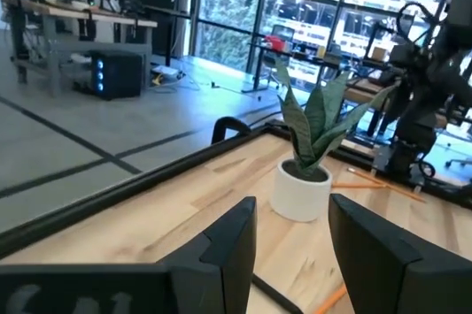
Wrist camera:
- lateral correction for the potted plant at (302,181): right
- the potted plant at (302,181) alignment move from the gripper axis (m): 0.047 to the right, 0.133 down
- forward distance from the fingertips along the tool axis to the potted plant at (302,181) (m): 0.314
